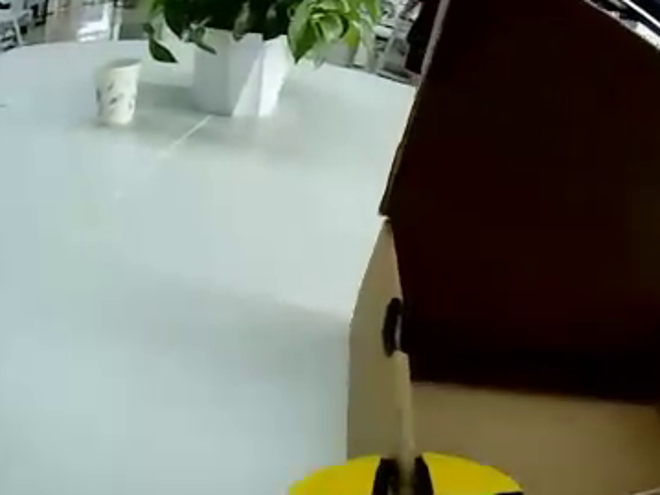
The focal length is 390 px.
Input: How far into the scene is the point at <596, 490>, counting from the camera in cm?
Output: 16.3 cm
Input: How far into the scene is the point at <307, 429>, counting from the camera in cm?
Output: 19.9 cm
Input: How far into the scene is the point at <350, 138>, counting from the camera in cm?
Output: 55.4 cm
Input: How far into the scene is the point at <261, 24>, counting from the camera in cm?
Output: 43.9 cm
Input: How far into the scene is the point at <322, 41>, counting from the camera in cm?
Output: 45.5 cm
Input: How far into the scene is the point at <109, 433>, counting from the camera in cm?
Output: 17.1 cm
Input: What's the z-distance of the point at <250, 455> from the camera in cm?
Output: 18.0 cm
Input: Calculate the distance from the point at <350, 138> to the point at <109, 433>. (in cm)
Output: 48.3 cm
